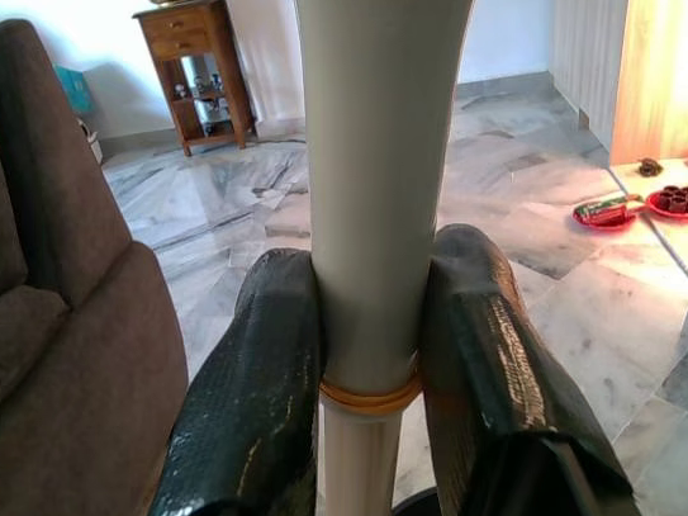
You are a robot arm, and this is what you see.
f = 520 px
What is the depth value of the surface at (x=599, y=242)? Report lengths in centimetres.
130 centimetres

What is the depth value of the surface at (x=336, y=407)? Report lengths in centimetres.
10 centimetres

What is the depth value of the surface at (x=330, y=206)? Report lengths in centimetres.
8 centimetres

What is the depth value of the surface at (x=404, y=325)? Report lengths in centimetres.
9 centimetres

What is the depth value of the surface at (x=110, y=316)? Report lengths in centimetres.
76 centimetres

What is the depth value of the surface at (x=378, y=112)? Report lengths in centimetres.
7 centimetres

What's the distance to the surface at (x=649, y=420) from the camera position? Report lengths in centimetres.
89 centimetres

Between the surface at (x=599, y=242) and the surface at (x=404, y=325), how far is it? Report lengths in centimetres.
136 centimetres

